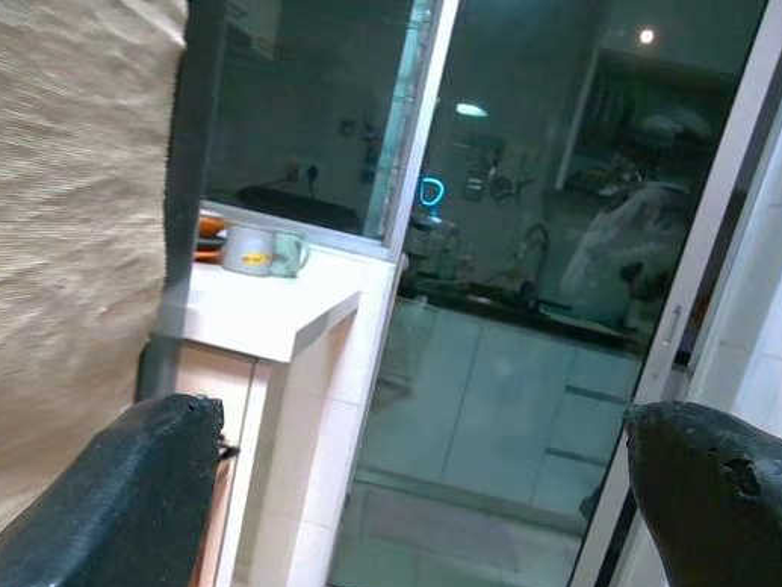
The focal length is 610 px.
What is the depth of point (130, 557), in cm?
6.6
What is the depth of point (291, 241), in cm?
100.9
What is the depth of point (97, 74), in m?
0.30
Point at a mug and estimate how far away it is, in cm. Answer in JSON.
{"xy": [248, 250], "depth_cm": 96.8}
